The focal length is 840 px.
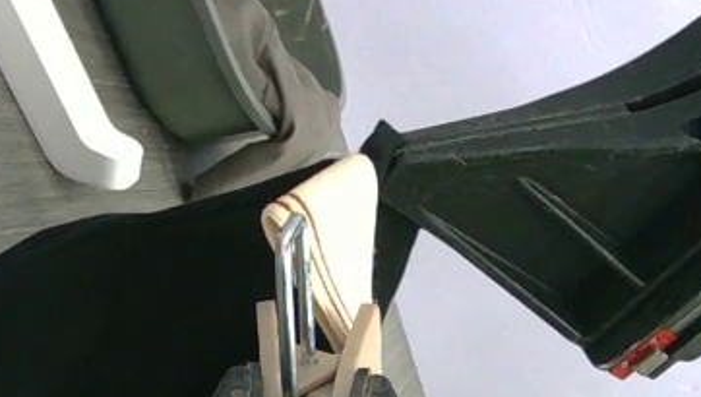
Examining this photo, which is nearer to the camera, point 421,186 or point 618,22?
point 421,186

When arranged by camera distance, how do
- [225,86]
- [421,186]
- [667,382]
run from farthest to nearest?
[667,382]
[225,86]
[421,186]

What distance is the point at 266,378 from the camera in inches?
5.23

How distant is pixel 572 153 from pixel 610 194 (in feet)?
0.068

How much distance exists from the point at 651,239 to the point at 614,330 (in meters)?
0.027

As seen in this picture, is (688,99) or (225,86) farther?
(225,86)

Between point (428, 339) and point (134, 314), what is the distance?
2.279 feet

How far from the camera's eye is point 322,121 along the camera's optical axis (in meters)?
0.486

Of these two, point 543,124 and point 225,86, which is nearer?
point 543,124

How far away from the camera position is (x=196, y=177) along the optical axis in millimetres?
468

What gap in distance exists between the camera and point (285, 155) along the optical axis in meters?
0.451

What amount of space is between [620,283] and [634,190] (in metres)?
0.027

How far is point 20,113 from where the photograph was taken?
0.338 metres

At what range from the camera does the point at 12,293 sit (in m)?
0.228

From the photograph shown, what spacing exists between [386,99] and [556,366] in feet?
1.093

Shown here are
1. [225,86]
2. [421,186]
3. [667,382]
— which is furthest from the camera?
[667,382]

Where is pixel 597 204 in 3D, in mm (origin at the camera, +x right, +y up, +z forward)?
(64, -2, 224)

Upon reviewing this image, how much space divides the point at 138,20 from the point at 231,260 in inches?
9.39

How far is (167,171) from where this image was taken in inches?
17.62

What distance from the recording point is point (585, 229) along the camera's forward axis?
22.4 cm

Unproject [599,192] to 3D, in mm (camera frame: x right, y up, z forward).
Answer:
(64, 1, 222)

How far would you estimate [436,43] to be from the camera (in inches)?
35.20

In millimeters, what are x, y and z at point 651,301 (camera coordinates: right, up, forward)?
(81, -28, 228)
